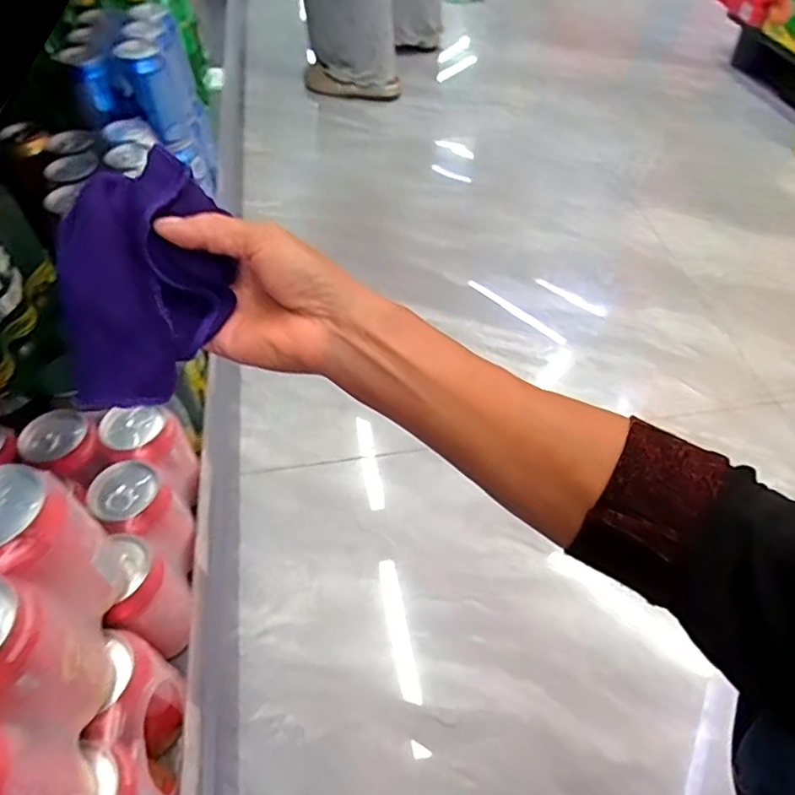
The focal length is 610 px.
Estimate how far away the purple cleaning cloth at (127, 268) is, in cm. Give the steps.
Endpoints: (156, 144), (156, 405)
True span: about 14.1 cm
Apparent span = 405 - 144 = 261 px
Depth = focal length * true span / apparent span = 610 * 14.1 / 261 = 33.0 cm
